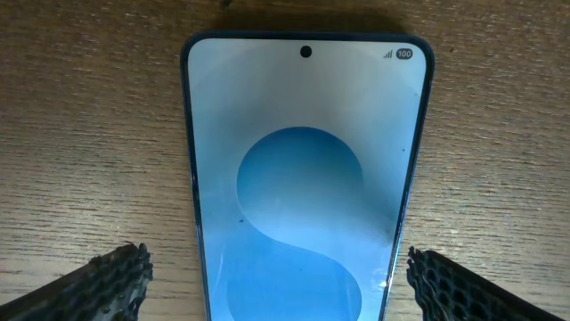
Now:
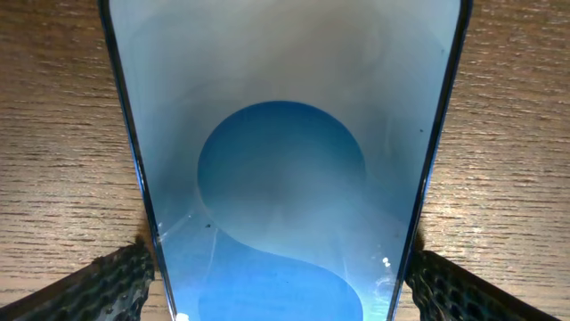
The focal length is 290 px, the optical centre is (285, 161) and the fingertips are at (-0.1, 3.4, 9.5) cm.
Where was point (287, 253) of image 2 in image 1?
[301, 245]
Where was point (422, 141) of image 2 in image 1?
[404, 157]
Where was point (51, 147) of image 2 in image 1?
[124, 157]
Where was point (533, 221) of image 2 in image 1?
[498, 224]
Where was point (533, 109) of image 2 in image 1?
[488, 136]
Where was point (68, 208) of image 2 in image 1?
[130, 205]
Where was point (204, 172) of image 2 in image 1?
[242, 178]
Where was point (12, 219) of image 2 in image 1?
[85, 214]
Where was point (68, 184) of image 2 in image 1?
[133, 186]
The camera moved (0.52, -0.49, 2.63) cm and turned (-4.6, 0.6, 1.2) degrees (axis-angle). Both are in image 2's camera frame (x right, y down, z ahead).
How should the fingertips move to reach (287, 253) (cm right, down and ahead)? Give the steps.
Same point in image 1: (301, 245)
Lens distortion: small
Corrected for the turn = (301, 245) rotated by (4.6, -0.6, -1.2) degrees = (299, 220)
Disparity in y = 220 - 253 = -33 px
Pixels from centre = 220 - 161 = 59 px
Depth = (focal length * move down - pixels from centre * move ahead) / disparity = (290 * (-0.49) - 59 * 2.63) / (-33) = (-142.1 - 155.17) / (-33) = -297.27 / (-33) = 9.0 cm
Right of the camera = (x - centre x) * depth / focal length = (287 - 285) * 9.0 / 290 = 0.1 cm
Down from the camera = (y - centre y) * depth / focal length = (253 - 161) * 9.0 / 290 = 2.9 cm
From the fingertips = (right, down, depth) - fingertips = (0.1, 2.9, 9.0) - (-0.1, 3.4, 9.5) = (0.2, -0.5, -0.5) cm
Between the fingers? yes
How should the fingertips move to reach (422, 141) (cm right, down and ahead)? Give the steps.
Same point in image 1: (404, 157)
Lens distortion: small
Corrected for the turn = (404, 157) rotated by (4.6, -0.6, -1.2) degrees = (401, 131)
Disparity in x = 401 - 422 = -21 px
Pixels from centre = 401 - 285 = 116 px
Depth = (focal length * move right - pixels from centre * move ahead) / disparity = (290 * 0.52 - 116 * 2.63) / (-21) = (150.8 - 305.08) / (-21) = -154.28 / (-21) = 7.3 cm
Right of the camera = (x - centre x) * depth / focal length = (422 - 285) * 7.3 / 290 = 3.4 cm
Down from the camera = (y - centre y) * depth / focal length = (141 - 161) * 7.3 / 290 = -0.5 cm
From the fingertips = (right, down, depth) - fingertips = (3.4, -0.5, 7.3) - (-0.1, 3.4, 9.5) = (3.5, -3.9, -2.2) cm
Between the fingers? no
